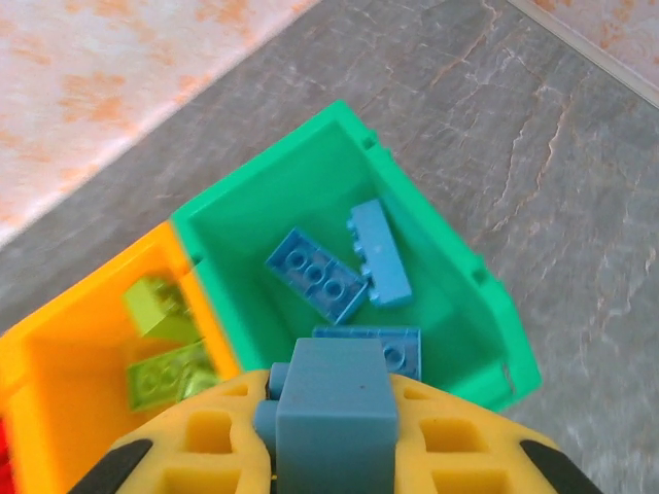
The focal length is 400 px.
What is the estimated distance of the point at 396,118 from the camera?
0.30 metres

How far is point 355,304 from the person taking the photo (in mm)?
252

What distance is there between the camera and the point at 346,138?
22.7 cm

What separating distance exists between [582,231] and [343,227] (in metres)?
0.15

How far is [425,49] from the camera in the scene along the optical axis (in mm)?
316

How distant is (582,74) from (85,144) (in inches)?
16.18

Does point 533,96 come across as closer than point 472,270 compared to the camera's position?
No

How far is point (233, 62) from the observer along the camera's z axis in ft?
1.22

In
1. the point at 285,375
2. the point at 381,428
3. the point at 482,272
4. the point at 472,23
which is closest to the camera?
the point at 381,428

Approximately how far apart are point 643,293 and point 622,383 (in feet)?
0.17

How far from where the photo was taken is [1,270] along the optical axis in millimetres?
359

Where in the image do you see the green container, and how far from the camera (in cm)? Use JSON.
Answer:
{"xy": [247, 257], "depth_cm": 28.6}

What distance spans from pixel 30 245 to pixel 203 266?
0.821 ft

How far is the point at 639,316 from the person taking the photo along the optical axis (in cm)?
22.7

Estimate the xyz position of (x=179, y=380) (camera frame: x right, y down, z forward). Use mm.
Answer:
(-104, 92, 269)

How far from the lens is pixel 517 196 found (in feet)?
0.87

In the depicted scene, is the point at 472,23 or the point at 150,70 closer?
the point at 472,23

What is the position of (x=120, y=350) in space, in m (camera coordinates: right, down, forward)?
(-0.157, 0.079, 0.295)
